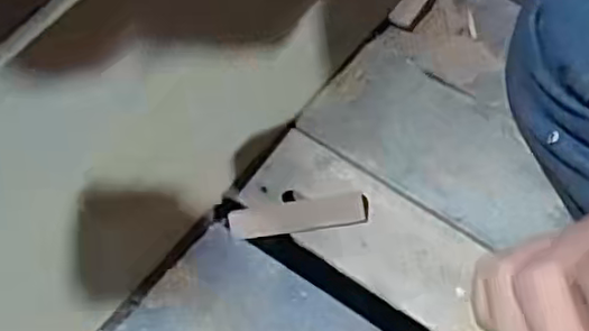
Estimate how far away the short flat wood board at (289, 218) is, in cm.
54.0
